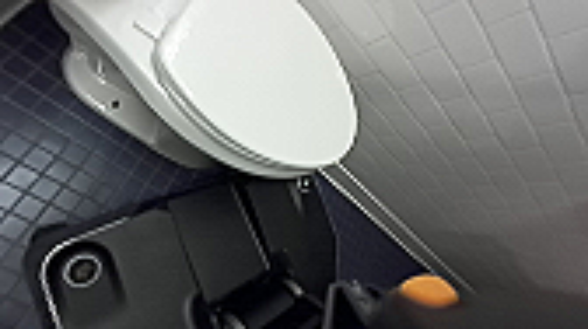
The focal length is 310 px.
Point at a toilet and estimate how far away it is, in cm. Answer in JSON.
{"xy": [211, 75], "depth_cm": 51.8}
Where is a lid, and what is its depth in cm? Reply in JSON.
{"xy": [246, 64], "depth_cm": 56.4}
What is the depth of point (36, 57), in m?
0.77
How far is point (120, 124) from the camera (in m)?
0.84
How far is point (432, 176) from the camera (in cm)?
109.0
